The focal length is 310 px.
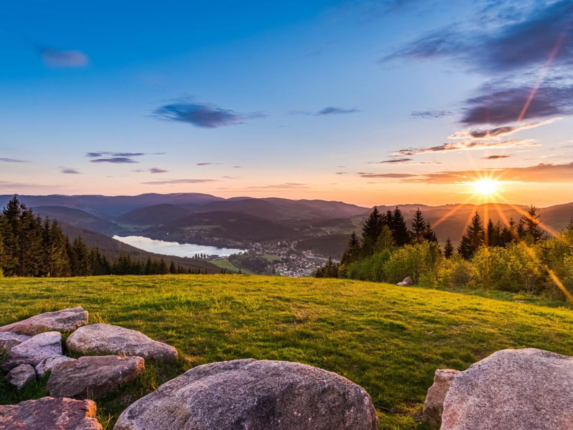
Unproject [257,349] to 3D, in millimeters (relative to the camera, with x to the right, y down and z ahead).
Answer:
(-1003, 4674, 10726)

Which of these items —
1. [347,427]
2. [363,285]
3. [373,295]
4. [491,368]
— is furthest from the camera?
[363,285]

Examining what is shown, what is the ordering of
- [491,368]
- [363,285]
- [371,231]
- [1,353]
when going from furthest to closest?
[371,231] → [363,285] → [1,353] → [491,368]

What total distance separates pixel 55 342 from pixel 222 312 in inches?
278

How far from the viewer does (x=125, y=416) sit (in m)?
5.44

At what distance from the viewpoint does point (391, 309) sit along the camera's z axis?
1766 cm

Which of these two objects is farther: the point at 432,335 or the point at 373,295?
the point at 373,295

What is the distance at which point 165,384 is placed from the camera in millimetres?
6322

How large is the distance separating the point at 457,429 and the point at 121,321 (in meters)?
12.3

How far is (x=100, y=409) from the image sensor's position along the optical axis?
6.41m

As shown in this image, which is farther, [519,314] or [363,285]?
[363,285]

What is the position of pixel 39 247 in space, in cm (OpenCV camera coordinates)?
(-5396, 720, 6649)

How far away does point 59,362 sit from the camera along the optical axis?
778cm

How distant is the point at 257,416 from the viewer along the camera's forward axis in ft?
17.0

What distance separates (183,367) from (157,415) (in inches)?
137

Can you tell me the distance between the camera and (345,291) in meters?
23.8

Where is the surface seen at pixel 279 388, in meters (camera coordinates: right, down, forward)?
(-0.14, 3.21, 5.70)

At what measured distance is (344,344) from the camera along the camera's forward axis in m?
11.8

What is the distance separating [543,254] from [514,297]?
29.1ft

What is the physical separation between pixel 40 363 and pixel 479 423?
9.95 metres

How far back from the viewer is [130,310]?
47.5 feet

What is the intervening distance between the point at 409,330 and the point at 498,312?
8290 millimetres

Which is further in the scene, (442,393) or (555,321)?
(555,321)
